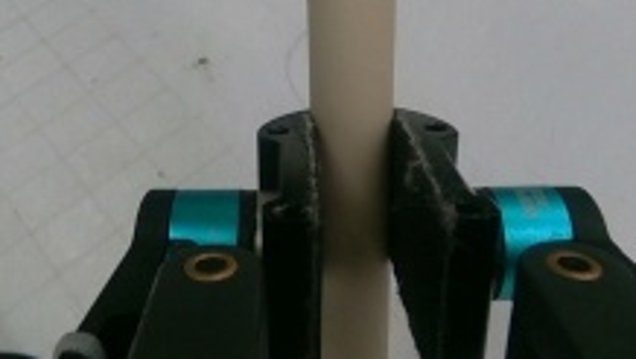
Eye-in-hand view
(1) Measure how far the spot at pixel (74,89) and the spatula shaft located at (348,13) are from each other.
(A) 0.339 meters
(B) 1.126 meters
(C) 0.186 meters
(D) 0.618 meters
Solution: C
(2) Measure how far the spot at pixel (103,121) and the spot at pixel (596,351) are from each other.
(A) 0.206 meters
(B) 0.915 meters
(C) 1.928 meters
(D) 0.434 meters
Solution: A
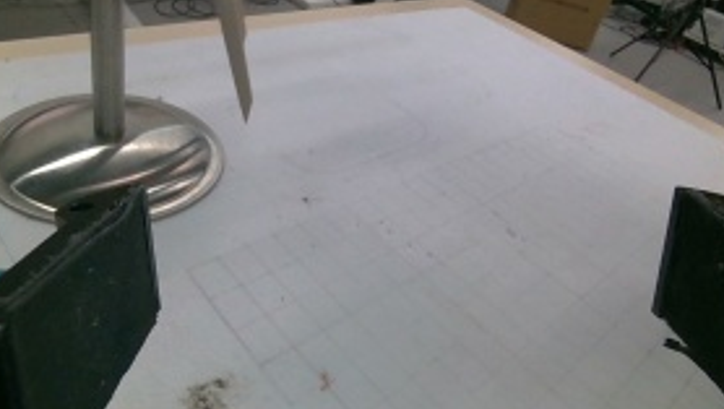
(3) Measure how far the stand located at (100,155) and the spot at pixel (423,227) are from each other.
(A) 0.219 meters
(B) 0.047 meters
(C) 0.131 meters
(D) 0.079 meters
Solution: A
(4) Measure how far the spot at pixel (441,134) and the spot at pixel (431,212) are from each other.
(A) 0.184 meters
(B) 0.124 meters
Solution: B
